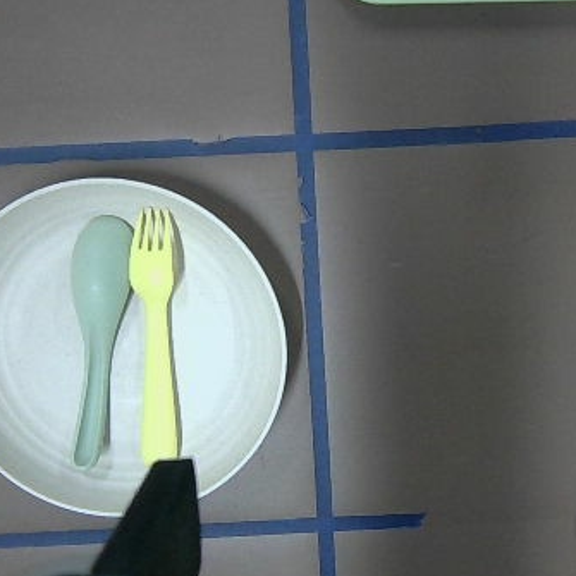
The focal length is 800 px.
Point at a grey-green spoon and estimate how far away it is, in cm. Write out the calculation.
Pixel: (98, 263)
Endpoints: (94, 463), (102, 217)
Span in the image = sqrt((102 - 94)^2 + (463 - 217)^2) = 246 px
Physical span ≈ 15.1 cm
Depth = focal length * physical span / span in the image = 800 * 15.1 / 246 = 49.1 cm
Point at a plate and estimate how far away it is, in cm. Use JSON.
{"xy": [7, 324], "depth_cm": 48.0}
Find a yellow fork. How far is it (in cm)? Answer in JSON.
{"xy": [152, 263], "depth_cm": 46.2}
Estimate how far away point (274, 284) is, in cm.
48.2
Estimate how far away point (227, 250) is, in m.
0.47
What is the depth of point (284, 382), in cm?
47.1
